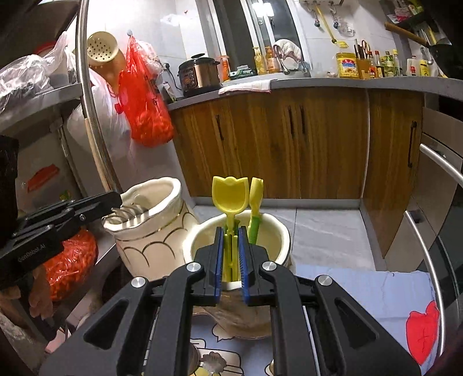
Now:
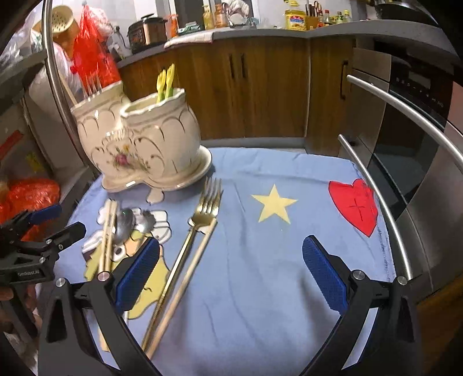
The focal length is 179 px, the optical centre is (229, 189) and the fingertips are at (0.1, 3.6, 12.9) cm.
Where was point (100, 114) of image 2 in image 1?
[153, 248]
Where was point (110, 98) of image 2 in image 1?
[169, 221]
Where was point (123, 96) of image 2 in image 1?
[183, 214]
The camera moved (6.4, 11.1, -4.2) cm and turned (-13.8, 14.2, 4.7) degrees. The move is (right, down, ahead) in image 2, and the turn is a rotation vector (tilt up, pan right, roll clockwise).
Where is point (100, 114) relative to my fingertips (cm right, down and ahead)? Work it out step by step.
Same point in image 1: (153, 248)
Lens distortion: too large to triangulate
Depth ≈ 15.3 cm
Right of the camera ≈ -15.0 cm
Down from the camera ≈ -8.7 cm
From the fingertips = (right, down, depth) − fingertips = (-15.0, -8.7, 15.3) − (0.1, 3.6, 12.9) = (-15.1, -12.3, 2.4) cm
Between the fingers? no
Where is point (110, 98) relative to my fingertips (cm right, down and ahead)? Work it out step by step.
Same point in image 1: (169, 221)
Lens distortion: too large to triangulate
Depth ≈ 15.5 cm
Right of the camera ≈ -14.1 cm
Down from the camera ≈ -10.8 cm
From the fingertips = (right, down, depth) − fingertips = (-14.1, -10.8, 15.5) − (0.1, 3.6, 12.9) = (-14.2, -14.4, 2.6) cm
Between the fingers? no
